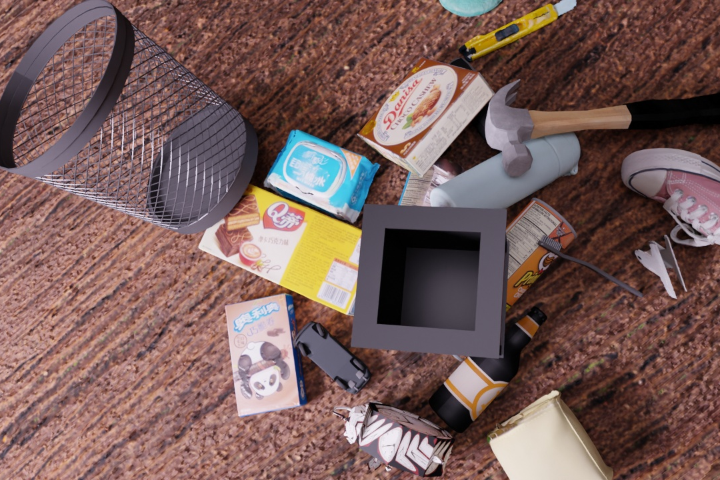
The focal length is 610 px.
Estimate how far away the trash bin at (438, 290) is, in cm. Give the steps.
Edges: (358, 283), (505, 283)
Physical size across the line of sight ≈ 15.9 cm
Apparent size = 505 - 358 = 147 px
Depth = focal length · physical size / apparent size = 610 · 15.9 / 147 = 66.0 cm
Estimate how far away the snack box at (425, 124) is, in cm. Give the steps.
Edges: (465, 67), (388, 159)
Physical size across the line of sight ≈ 15.8 cm
Apparent size = √((465 - 388)² + (159 - 67)²) = 120 px
Depth = focal length · physical size / apparent size = 610 · 15.8 / 120 = 80.3 cm
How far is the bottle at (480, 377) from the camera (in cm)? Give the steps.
Edges: (543, 312), (442, 419)
Physical size across the line of sight ≈ 18.6 cm
Apparent size = √((543 - 442)² + (419 - 312)²) = 147 px
Depth = focal length · physical size / apparent size = 610 · 18.6 / 147 = 77.2 cm
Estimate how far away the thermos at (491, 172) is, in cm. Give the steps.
Edges: (430, 205), (575, 134)
Physical size across the line of sight ≈ 20.4 cm
Apparent size = √((575 - 430)² + (205 - 134)²) = 161 px
Depth = focal length · physical size / apparent size = 610 · 20.4 / 161 = 77.3 cm
